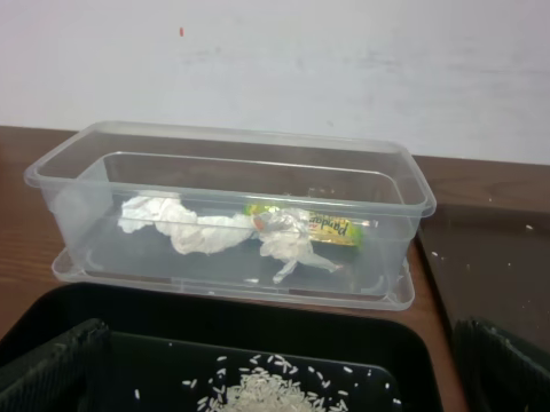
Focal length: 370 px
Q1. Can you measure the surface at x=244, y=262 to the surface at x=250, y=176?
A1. 11.9 centimetres

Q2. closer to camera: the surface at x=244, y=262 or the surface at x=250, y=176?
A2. the surface at x=244, y=262

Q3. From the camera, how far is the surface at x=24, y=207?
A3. 44.1 centimetres

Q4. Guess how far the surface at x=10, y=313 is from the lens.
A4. 30.7 centimetres

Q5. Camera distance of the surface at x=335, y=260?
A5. 31.6 centimetres

